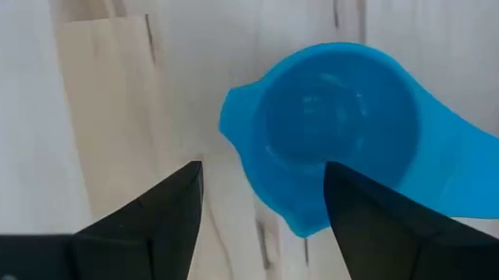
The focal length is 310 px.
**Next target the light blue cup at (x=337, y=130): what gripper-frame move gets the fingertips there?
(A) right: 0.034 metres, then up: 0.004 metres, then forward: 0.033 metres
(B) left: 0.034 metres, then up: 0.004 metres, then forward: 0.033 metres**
(A) right: 0.034 metres, then up: 0.004 metres, then forward: 0.033 metres

